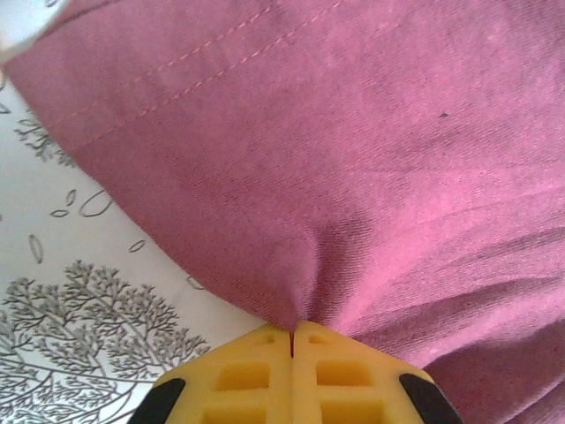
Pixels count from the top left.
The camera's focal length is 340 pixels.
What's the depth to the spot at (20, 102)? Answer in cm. Approx. 7.7 cm.
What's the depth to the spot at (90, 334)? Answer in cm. Approx. 9.3 cm.
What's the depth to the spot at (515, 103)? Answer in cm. Approx. 8.5 cm.
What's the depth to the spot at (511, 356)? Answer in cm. Approx. 10.5 cm.
